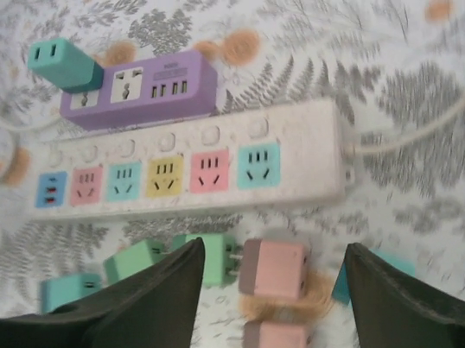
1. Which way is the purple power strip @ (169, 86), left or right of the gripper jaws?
Left.
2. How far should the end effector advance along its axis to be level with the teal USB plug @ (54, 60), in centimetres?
About 19.8 centimeters.
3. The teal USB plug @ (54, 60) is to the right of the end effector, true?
No.
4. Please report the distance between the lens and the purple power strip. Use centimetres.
About 30.2 centimeters.
